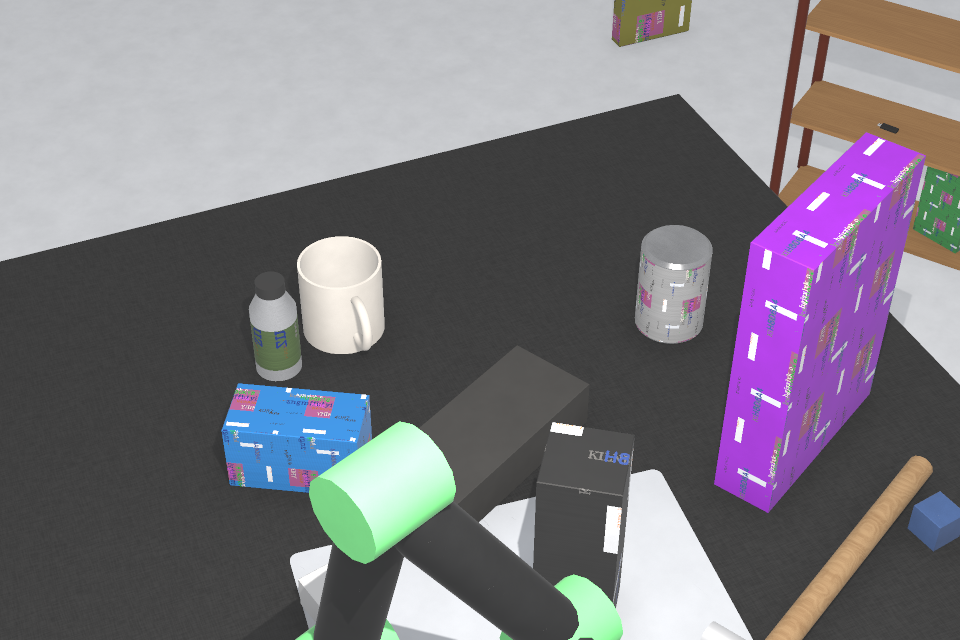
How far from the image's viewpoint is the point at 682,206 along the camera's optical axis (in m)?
1.83

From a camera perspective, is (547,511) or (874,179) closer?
(547,511)

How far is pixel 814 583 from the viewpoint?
137.4 centimetres

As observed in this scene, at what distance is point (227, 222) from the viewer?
180.7 centimetres

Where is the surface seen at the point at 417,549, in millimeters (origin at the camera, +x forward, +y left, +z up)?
(989, 40, -148)

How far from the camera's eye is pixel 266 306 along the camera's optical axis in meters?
1.55

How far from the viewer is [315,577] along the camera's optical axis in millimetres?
1360

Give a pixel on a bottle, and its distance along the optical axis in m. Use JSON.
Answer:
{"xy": [274, 329], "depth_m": 1.557}

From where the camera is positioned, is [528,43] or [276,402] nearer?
[276,402]

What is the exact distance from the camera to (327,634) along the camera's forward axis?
1092 millimetres

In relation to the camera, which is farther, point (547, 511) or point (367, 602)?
point (547, 511)

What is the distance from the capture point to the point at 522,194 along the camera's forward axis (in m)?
1.85

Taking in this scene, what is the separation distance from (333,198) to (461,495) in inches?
21.76

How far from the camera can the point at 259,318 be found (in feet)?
5.09

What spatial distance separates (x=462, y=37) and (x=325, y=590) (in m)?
2.50

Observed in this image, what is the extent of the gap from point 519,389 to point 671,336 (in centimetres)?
21.0

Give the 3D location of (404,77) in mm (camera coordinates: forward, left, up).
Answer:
(3304, 162, 521)

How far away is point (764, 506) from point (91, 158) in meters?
1.99
